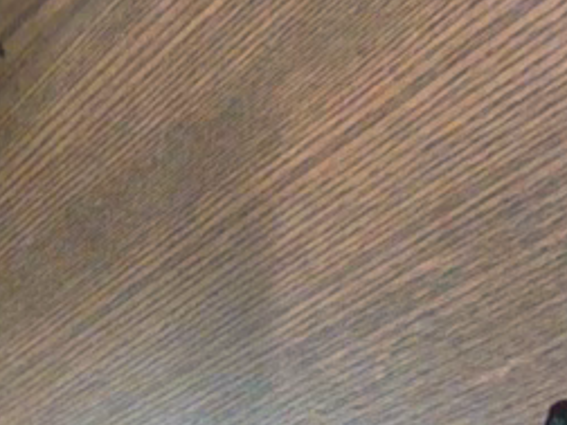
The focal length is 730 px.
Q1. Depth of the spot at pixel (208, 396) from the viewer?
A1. The spot at pixel (208, 396) sits 20.2 cm from the camera.

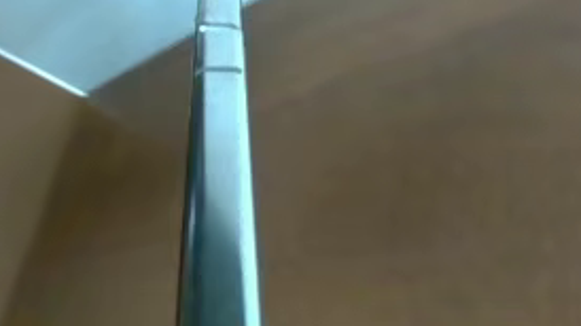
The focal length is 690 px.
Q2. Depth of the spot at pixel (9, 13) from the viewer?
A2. The spot at pixel (9, 13) sits 81.3 cm from the camera.

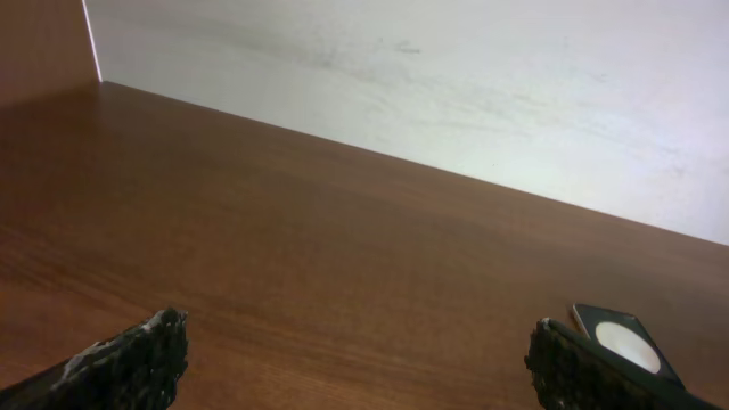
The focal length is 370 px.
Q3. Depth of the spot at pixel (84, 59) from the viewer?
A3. The spot at pixel (84, 59) sits 61.4 cm from the camera.

